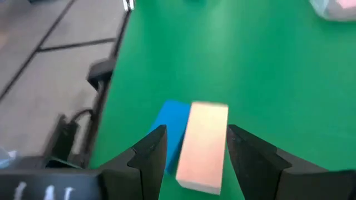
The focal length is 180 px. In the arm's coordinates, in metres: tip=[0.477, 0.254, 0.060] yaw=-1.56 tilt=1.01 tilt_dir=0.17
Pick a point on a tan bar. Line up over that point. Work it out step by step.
Tan bar: at (202, 145)
Where the gripper would land: (200, 144)
Offset right in the image ~ 0.002 m
Offset up in the image ~ -0.001 m
Image right, in the arm's axes = (cos(yaw), sin(yaw)) = (cos(-1.56), sin(-1.56)) = (0.011, -1.000)
Image up, in the arm's axes = (-sin(yaw), cos(yaw)) = (1.000, 0.011)
Move = offset right * image right + offset up * image up = 0.002 * (0.011, -1.000) + (-0.001) * (1.000, 0.011) = (-0.001, -0.002) m
Goal = tip + move = (0.477, 0.254) + (-0.001, -0.002) = (0.476, 0.252) m
Distance to move = sqrt((-0.001)**2 + (-0.002)**2) = 0.002 m
Lined up already (within 0.02 m)? 0.002 < 0.02, so yes
